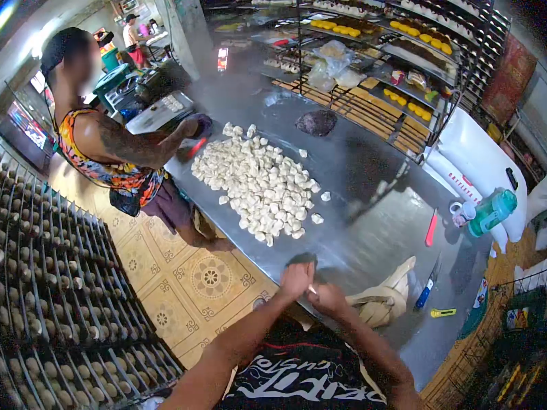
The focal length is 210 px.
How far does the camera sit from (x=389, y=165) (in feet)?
2.630

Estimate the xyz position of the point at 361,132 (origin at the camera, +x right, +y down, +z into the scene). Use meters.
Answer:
(0.416, -0.341, 0.888)

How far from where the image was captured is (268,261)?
710 mm

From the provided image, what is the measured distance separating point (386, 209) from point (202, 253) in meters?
1.313

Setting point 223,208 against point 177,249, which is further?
point 177,249

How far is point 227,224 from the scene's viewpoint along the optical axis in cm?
76.6

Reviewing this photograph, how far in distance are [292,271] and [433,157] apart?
79.4cm

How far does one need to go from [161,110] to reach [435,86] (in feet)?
4.654

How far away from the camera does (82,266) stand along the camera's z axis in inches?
36.17

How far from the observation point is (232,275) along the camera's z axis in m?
1.441

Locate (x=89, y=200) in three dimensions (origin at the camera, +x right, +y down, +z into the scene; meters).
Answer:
(-2.172, -0.062, 1.782)

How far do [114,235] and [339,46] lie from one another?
226.4 centimetres

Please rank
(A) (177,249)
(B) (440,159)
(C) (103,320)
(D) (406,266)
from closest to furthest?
(D) (406,266)
(B) (440,159)
(C) (103,320)
(A) (177,249)

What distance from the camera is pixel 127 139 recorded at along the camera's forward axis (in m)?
0.511

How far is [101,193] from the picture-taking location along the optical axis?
1.838 m

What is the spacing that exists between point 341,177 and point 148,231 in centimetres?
165.1

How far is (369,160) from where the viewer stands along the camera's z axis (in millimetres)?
822

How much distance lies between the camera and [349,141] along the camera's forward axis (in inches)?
34.10

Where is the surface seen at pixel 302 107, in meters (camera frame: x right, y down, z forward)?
(0.157, -0.510, 1.009)

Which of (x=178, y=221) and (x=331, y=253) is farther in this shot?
(x=178, y=221)

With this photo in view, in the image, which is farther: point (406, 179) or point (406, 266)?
point (406, 179)

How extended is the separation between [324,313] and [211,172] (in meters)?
0.679

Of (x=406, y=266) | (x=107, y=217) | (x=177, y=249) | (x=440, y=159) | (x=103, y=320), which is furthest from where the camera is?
(x=107, y=217)
